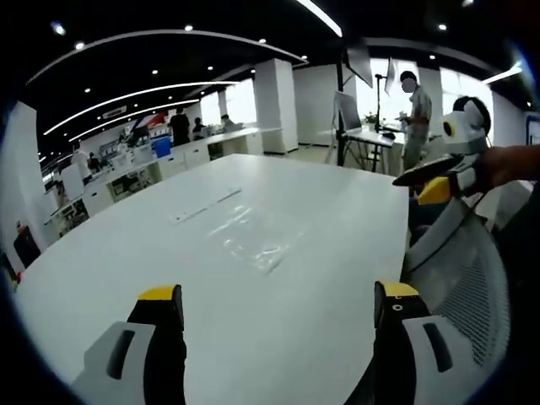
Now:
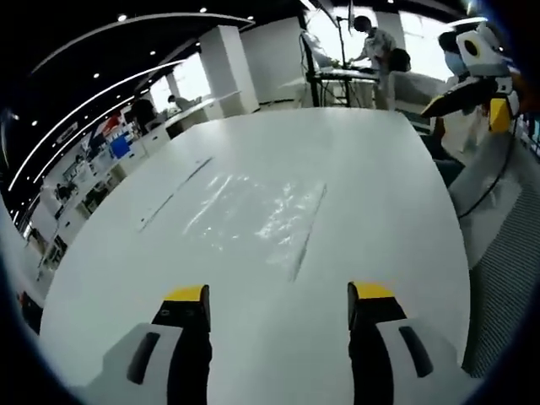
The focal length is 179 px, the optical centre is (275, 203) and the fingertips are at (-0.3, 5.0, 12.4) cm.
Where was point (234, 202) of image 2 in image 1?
[249, 226]
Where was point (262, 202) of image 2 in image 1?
[268, 231]
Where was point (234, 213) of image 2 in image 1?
[246, 233]
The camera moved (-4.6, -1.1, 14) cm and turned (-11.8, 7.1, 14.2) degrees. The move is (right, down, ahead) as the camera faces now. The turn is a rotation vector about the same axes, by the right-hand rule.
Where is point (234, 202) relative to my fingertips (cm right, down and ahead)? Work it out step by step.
In image 1: (249, 226)
Lens distortion: small
Without the rotation = (249, 226) rotated by (11.8, -7.1, -14.2) degrees = (228, 198)
Shift in x = 228 - 234 = -6 px, too small to triangulate
Depth ≈ 31.3 cm
Right of the camera = (x - centre x) · depth / focal length = (234 - 275) · 31.3 / 179 = -7.2 cm
Down from the camera = (y - centre y) · depth / focal length = (202 - 203) · 31.3 / 179 = -0.2 cm
Offset = (right, down, depth) - fingertips = (-7.2, -0.2, 31.3) - (-0.3, 5.0, 12.4) = (-6.9, -5.2, 18.9) cm
Is that point where the fingertips would close? no
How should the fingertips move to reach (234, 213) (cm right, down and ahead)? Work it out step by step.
In image 1: (246, 233)
Lens distortion: small
Without the rotation = (246, 233) rotated by (11.8, -7.1, -14.2) degrees = (227, 205)
Shift in y = 205 - 213 = -8 px, too small to triangulate
Depth ≈ 29.1 cm
Right of the camera = (x - centre x) · depth / focal length = (234 - 275) · 29.1 / 179 = -6.7 cm
Down from the camera = (y - centre y) · depth / focal length = (213 - 203) · 29.1 / 179 = 1.6 cm
Offset = (right, down, depth) - fingertips = (-6.7, 1.6, 29.1) - (-0.3, 5.0, 12.4) = (-6.4, -3.4, 16.7) cm
Is that point where the fingertips would close? no
